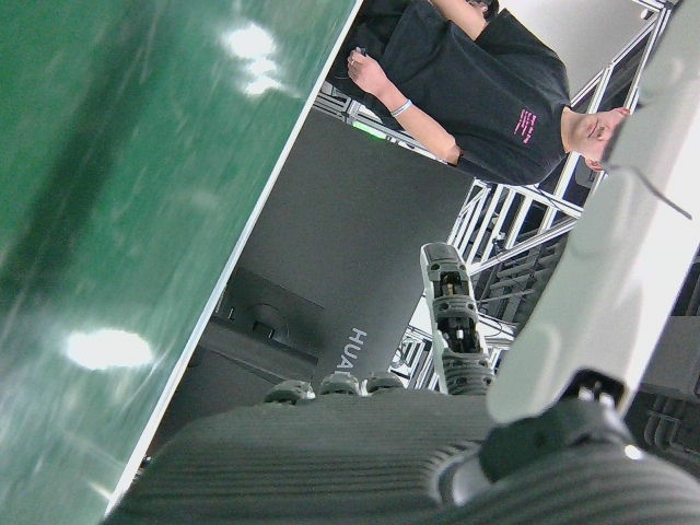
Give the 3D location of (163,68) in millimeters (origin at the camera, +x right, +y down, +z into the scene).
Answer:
(-37, -39, 99)

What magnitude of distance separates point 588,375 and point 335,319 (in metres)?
0.535

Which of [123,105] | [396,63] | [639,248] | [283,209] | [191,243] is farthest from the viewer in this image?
[396,63]

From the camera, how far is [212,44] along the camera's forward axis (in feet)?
0.381

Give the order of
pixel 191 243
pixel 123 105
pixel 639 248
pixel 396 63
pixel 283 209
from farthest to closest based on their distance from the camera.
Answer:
pixel 396 63, pixel 283 209, pixel 191 243, pixel 123 105, pixel 639 248

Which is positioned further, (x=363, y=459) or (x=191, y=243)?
(x=191, y=243)

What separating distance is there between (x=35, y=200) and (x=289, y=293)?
1.734 ft

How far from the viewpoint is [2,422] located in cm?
10.3

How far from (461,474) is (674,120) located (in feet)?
0.190

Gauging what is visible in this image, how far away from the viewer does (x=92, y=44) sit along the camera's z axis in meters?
0.075

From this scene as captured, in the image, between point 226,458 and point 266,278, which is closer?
point 226,458

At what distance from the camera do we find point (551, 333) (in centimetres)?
7.1

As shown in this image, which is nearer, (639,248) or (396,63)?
(639,248)

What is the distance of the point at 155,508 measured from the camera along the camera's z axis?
7.2cm

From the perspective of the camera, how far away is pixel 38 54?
0.216 ft

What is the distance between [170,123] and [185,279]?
8.5cm

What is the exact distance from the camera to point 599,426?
0.063 metres

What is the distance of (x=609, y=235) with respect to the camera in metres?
0.071

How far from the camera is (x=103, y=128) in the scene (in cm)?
8.8

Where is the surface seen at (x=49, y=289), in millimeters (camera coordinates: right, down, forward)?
(-57, 4, 96)

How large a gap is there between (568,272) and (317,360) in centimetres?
50.5

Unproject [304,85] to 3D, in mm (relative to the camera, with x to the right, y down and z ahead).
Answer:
(-22, -85, 239)
